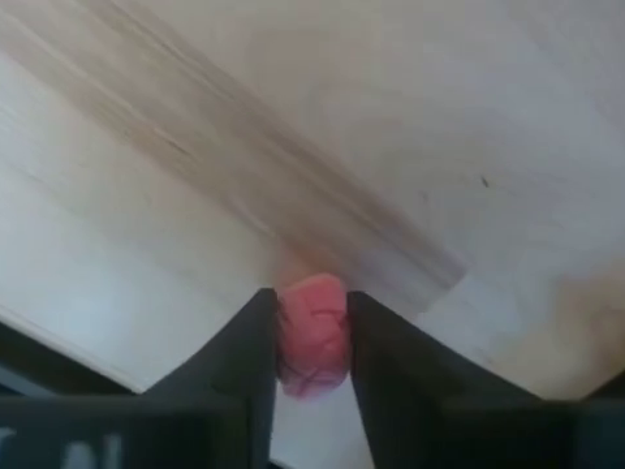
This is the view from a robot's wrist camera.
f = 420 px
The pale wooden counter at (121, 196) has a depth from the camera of 10.0 centimeters.
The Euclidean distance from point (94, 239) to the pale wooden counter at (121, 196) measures 1.5 centimeters.
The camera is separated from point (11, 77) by 8.5 centimeters.
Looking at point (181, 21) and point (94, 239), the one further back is point (94, 239).
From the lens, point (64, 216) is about 10.1 centimeters away.
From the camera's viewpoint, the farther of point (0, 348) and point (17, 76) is point (0, 348).
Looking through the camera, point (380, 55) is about 9.4 centimeters away.
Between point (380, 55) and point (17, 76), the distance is 7.9 centimeters.
